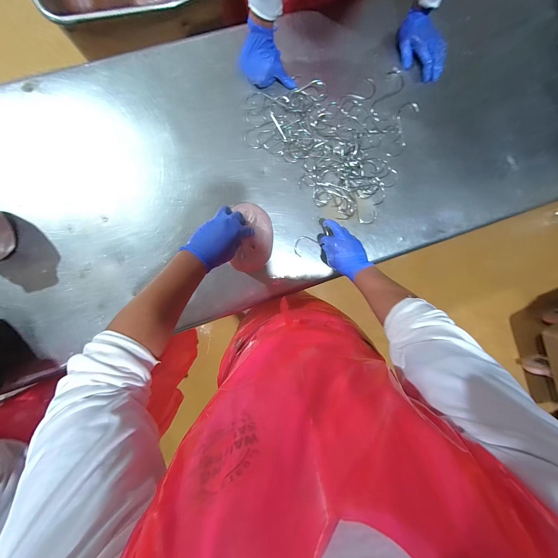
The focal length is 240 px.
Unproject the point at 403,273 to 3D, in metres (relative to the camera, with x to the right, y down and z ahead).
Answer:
(0.846, -0.039, 1.611)

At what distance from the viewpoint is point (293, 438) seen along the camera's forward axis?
0.211 meters

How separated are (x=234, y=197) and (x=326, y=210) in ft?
0.837

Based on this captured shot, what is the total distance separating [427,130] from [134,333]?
860 mm

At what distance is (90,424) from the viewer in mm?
238

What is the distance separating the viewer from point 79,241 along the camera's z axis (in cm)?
60.2

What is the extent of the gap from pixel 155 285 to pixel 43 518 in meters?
0.246

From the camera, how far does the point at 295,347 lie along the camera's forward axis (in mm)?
366

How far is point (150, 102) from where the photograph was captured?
23.69 inches

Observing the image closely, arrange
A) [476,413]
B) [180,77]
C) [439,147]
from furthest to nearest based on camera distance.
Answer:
[439,147] → [180,77] → [476,413]

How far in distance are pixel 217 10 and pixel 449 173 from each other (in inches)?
35.55

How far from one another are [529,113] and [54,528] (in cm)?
124.8

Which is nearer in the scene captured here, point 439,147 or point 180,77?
point 180,77

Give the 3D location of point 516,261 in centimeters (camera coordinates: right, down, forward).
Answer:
(160.8, -11.8, 160.3)

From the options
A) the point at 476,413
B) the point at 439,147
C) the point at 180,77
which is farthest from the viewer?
the point at 439,147

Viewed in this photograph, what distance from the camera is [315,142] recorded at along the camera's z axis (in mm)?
642

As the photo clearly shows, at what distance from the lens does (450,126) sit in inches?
26.69

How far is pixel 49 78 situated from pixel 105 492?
0.914m

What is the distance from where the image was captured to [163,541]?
0.503 feet

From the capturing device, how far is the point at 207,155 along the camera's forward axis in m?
0.622

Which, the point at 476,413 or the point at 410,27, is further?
the point at 410,27

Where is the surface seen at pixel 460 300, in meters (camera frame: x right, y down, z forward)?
(1.193, 0.138, 1.560)
